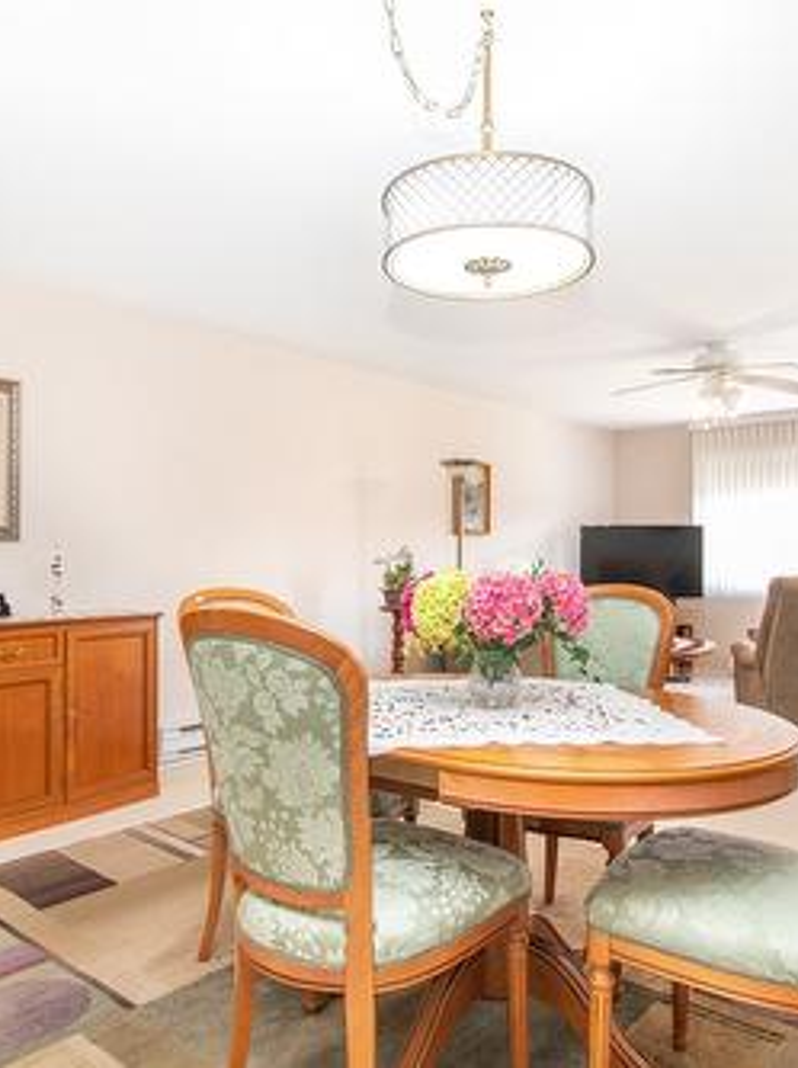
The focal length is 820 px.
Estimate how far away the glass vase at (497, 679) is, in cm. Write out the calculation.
Endpoints: (494, 650), (494, 709)
Real size ≈ 15.0 cm
Size in pixels = 709 - 650 = 59 px
Distance from the camera = focal length · real size / size in pixels = 820 · 15.0 / 59 = 208.5 cm
